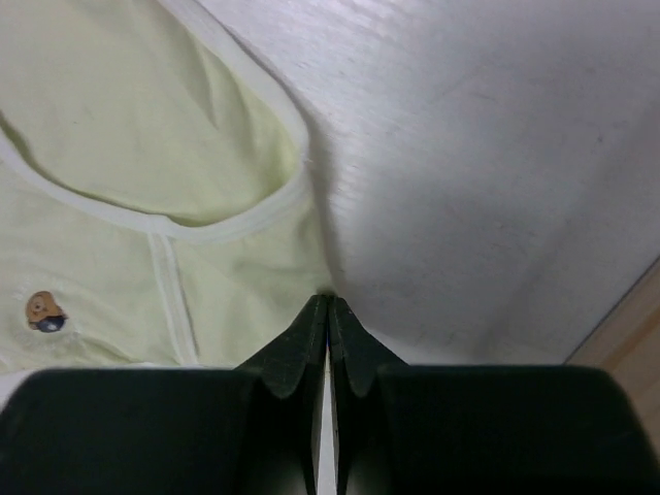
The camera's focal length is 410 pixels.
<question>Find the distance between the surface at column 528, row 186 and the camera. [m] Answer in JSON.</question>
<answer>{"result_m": 0.118}</answer>
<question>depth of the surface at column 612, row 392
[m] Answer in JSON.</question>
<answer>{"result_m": 0.033}</answer>
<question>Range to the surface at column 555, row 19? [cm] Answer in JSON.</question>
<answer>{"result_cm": 10.0}</answer>
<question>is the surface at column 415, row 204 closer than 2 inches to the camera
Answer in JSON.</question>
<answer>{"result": false}</answer>
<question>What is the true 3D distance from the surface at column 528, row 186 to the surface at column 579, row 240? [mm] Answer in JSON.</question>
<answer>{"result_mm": 23}</answer>
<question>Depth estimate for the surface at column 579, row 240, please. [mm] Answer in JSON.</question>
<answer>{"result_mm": 121}</answer>
